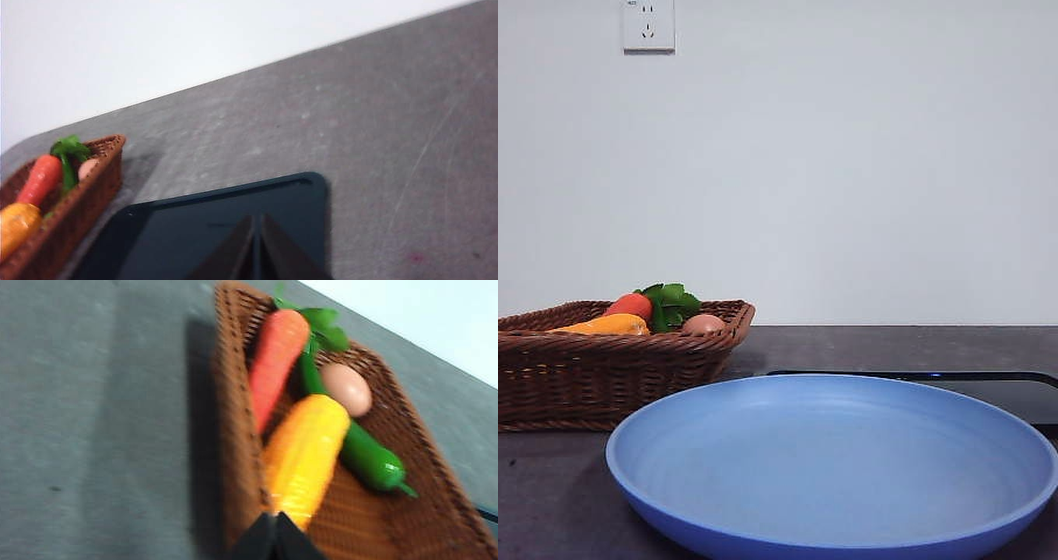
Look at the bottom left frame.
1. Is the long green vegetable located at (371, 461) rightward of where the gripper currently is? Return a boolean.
True
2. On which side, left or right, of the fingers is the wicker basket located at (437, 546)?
right
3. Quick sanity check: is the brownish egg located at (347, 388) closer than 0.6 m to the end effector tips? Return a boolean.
True
